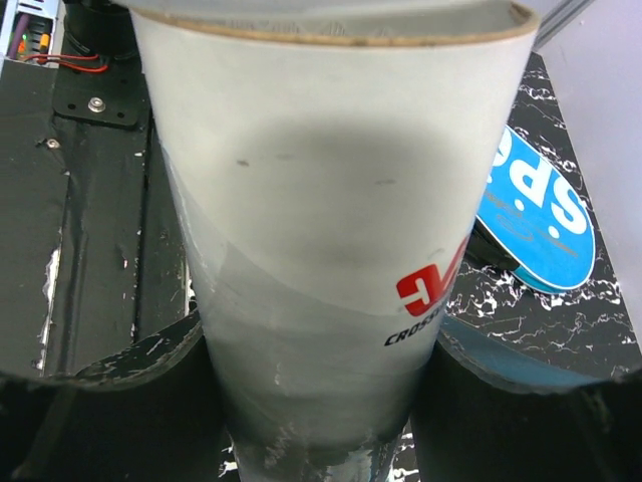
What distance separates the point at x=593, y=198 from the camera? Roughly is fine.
28 inches

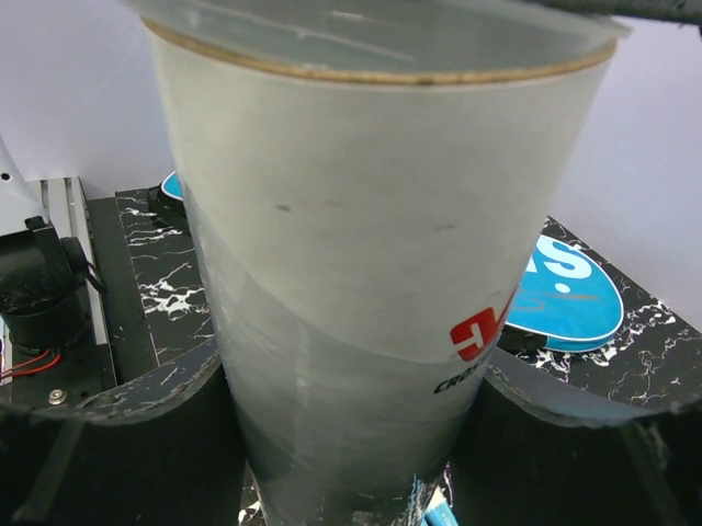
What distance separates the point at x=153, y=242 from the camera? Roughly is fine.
23 inches

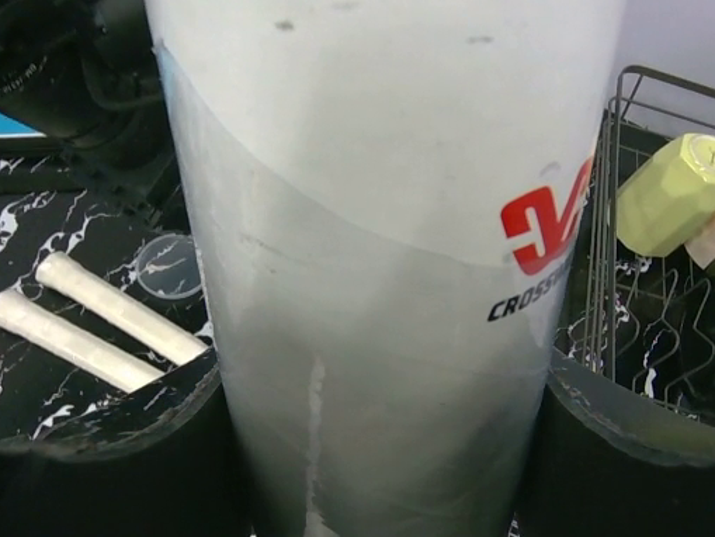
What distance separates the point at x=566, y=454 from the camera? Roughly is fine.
4 inches

